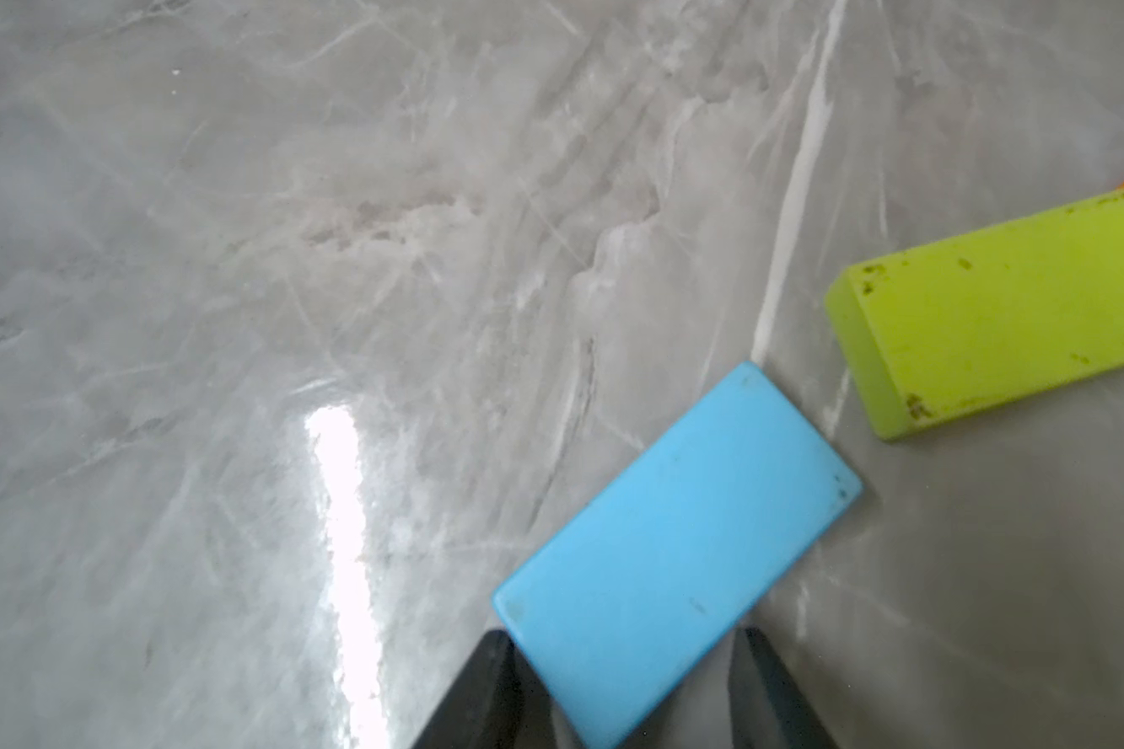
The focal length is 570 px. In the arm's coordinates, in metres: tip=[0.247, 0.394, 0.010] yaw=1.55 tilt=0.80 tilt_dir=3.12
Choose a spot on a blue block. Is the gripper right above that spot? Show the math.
Blue block: at (675, 557)
Spot straight below the gripper: (625, 663)
Offset right in the picture: about 0.008 m
Offset up in the picture: about 0.016 m
Picture right, in the arm's axes = (cos(yaw), sin(yaw)) = (cos(1.55), sin(1.55)) = (0.021, 1.000)
Picture up, in the arm's axes = (-sin(yaw), cos(yaw)) = (-1.000, 0.021)
Move = offset right * picture right + offset up * picture up = 0.008 * (0.021, 1.000) + 0.016 * (-1.000, 0.021) = (-0.016, 0.008) m
Goal = tip + move = (0.247, 0.394) + (-0.016, 0.008) = (0.231, 0.402) m
Length of the move = sqrt((-0.016)^2 + 0.008^2) = 0.018 m
Lined up (within 0.02 m)? 0.018 < 0.02, so yes
